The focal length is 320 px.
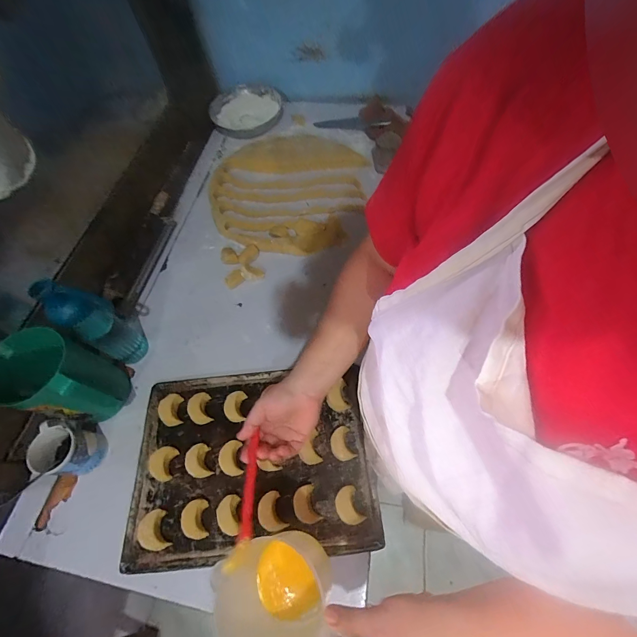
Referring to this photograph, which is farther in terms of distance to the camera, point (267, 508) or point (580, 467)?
point (267, 508)

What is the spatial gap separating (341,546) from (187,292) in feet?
2.217

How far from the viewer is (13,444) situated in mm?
611

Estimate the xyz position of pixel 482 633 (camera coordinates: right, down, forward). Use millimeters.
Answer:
(148, 285, 288)

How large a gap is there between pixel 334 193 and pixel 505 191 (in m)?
0.877

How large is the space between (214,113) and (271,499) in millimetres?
1414

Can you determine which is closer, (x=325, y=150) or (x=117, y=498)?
(x=117, y=498)

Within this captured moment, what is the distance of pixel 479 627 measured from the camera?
0.959 feet

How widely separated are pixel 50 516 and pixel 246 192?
936 mm

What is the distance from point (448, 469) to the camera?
0.232 metres

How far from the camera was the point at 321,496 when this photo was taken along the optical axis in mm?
585

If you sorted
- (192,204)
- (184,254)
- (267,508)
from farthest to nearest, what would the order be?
(192,204), (184,254), (267,508)

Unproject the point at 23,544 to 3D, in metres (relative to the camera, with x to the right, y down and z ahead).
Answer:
(-0.537, 0.411, 0.581)

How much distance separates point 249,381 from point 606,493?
634 millimetres

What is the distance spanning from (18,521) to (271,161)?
1.084m

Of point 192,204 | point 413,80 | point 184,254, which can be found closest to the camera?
point 184,254

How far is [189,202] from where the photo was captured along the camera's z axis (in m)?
1.036

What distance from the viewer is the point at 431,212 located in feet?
0.757

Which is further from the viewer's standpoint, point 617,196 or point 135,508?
point 135,508

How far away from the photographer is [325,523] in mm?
561

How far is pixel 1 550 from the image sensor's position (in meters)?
0.573

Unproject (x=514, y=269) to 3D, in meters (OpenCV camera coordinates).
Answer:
(0.117, -0.029, 0.191)

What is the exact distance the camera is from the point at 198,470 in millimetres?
610
